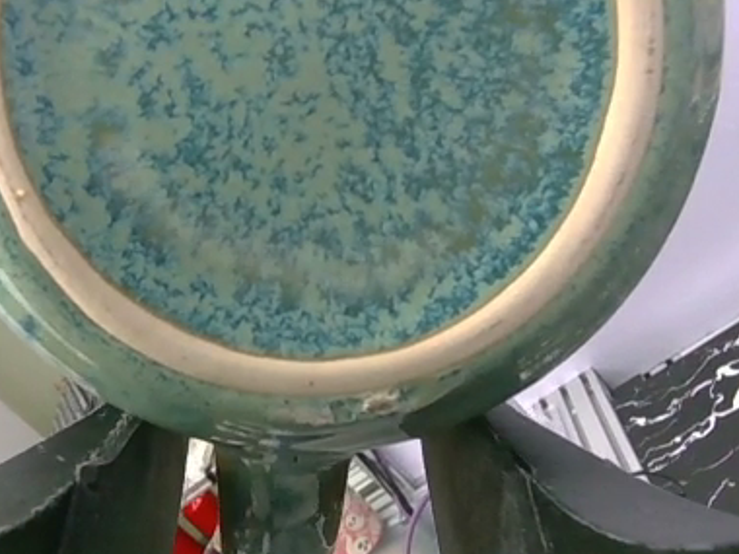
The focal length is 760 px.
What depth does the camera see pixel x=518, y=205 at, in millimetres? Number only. 86
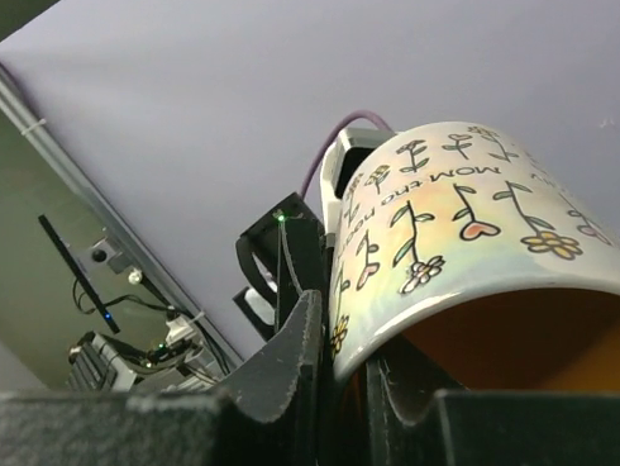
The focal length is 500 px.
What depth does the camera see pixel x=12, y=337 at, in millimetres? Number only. 2555
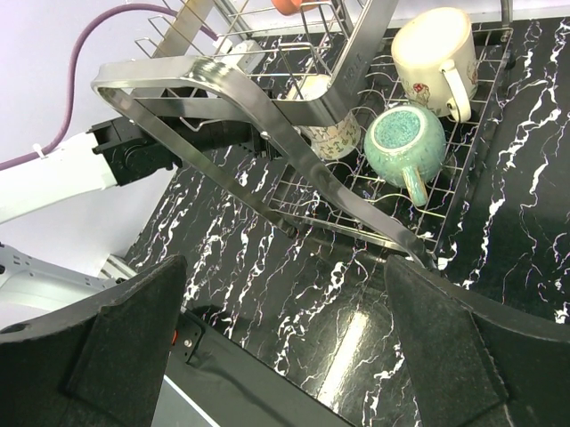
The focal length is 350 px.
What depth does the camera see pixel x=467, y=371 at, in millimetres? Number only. 81
